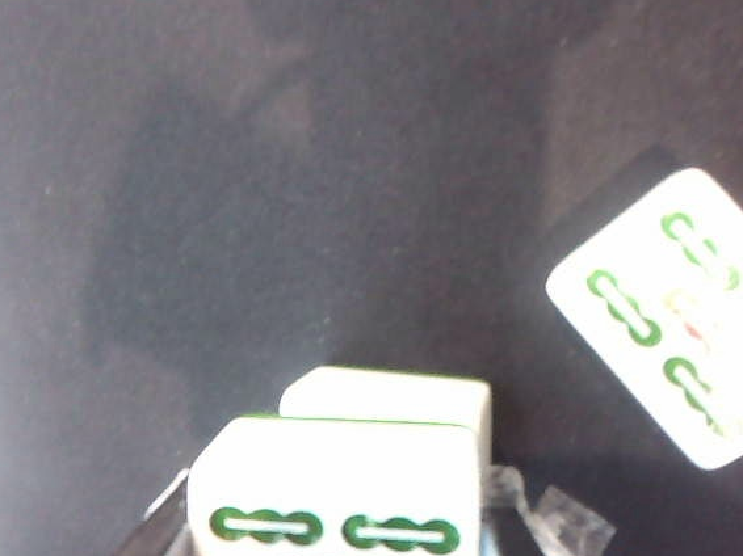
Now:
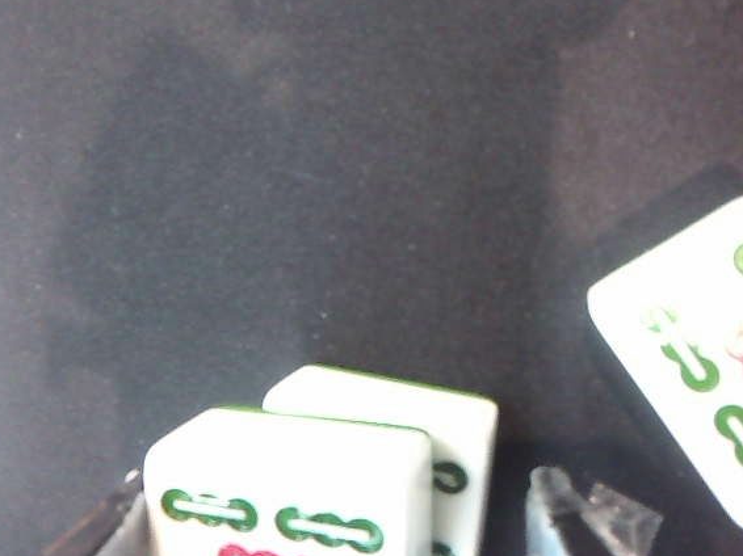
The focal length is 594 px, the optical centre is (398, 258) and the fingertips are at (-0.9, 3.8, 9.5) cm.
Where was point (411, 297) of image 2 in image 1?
[400, 296]
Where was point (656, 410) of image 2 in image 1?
[612, 368]
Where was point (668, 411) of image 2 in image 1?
[623, 367]
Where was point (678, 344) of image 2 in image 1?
[622, 306]
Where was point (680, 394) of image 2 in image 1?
[630, 350]
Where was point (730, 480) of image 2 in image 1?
[684, 424]
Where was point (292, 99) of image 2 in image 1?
[280, 132]
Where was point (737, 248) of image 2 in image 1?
[663, 216]
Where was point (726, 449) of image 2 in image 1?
[678, 395]
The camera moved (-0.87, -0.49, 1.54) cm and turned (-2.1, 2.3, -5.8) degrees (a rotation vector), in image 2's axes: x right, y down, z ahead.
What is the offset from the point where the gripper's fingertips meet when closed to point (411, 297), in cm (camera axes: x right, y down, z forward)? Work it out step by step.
In image 1: (400, 296)
Lens distortion: small
With the camera's turn undone = (400, 296) rotated by (2.1, -2.3, 5.8) degrees = (373, 273)
Parallax in x = 373 - 411 = -38 px
Pixels from centre = 373 - 398 = -25 px
Depth = (focal length * move right - pixels from centre * move ahead) / parallax = (594 * (-0.87) - (-25) * 1.54) / (-38) = (-516.78 - (-38.5)) / (-38) = -478.28 / (-38) = 12.6 cm
Right of the camera = (x - centre x) * depth / focal length = (411 - 398) * 12.6 / 594 = 0.3 cm
Down from the camera = (y - centre y) * depth / focal length = (297 - 258) * 12.6 / 594 = 0.8 cm
Offset = (right, down, depth) - fingertips = (0.3, 0.8, 12.6) - (-0.9, 3.8, 9.5) = (1.2, -3.0, 3.1) cm
Would closing now pinch that exact spot? no
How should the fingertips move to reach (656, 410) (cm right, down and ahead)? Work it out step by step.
In image 1: (612, 368)
Lens distortion: small
With the camera's turn undone = (612, 368) rotated by (2.1, -2.3, 5.8) degrees = (573, 364)
Parallax in x = 573 - 656 = -83 px
Pixels from centre = 573 - 398 = 175 px
Depth = (focal length * move right - pixels from centre * move ahead) / parallax = (594 * (-0.87) - 175 * 1.54) / (-83) = (-516.78 - 269.5) / (-83) = -786.28 / (-83) = 9.5 cm
Right of the camera = (x - centre x) * depth / focal length = (656 - 398) * 9.5 / 594 = 4.1 cm
Down from the camera = (y - centre y) * depth / focal length = (410 - 258) * 9.5 / 594 = 2.4 cm
Offset = (right, down, depth) - fingertips = (4.1, 2.4, 9.5) - (-0.9, 3.8, 9.5) = (5.0, -1.4, 0.0) cm
Would closing now pinch that exact spot? maybe
